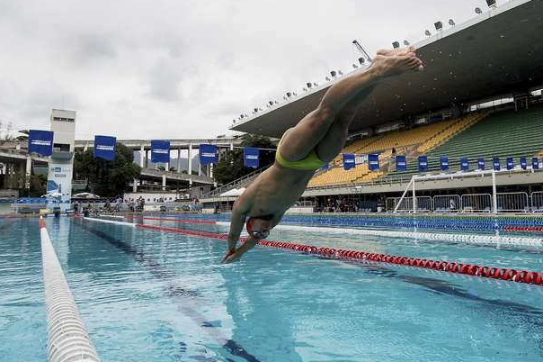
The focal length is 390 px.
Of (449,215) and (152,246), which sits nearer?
(152,246)

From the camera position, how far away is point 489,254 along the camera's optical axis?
8.68 metres

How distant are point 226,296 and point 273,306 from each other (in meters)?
0.84

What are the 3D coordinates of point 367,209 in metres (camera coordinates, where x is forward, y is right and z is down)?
(25.97, 6.38, 1.89)

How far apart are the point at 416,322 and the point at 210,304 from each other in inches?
95.3

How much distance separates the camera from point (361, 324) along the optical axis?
3979 mm

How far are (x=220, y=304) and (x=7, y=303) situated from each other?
2720mm

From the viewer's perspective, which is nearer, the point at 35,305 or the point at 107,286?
the point at 35,305

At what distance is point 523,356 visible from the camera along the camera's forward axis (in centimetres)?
312

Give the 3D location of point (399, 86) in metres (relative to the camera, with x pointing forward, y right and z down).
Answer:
(26.13, 8.56, -6.29)

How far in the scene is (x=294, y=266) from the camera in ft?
25.3

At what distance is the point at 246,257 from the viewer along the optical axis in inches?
351

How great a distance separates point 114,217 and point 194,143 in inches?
1473

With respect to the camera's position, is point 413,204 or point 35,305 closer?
point 35,305

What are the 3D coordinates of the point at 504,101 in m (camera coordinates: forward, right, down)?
(28.73, 17.06, -5.82)

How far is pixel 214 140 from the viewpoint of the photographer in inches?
2537

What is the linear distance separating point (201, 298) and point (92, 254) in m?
5.77

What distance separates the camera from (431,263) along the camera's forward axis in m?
7.05

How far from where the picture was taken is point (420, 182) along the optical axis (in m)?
22.2

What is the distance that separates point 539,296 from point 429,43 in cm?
1778

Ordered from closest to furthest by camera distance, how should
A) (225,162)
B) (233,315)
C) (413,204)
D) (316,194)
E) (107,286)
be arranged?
(233,315)
(107,286)
(413,204)
(316,194)
(225,162)

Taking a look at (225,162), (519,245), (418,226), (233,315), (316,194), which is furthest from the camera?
(225,162)

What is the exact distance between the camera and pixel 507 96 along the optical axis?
28481mm
